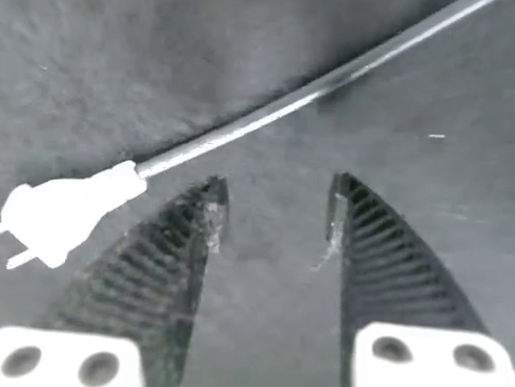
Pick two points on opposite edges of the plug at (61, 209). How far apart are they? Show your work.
Real span ~ 2.3 cm
Edges: (40, 185), (87, 238)
Apparent span = sqrt((87 - 40)**2 + (238 - 185)**2) = 71 px
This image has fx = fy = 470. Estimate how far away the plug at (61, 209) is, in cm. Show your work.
Depth = focal length * real span / apparent span = 470 * 2.3 / 71 = 15.2 cm
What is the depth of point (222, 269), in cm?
17.7
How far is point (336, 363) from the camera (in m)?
0.202
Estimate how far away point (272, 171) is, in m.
0.157
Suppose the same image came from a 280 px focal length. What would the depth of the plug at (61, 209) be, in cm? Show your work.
Depth = focal length * real span / apparent span = 280 * 2.3 / 71 = 9.1 cm
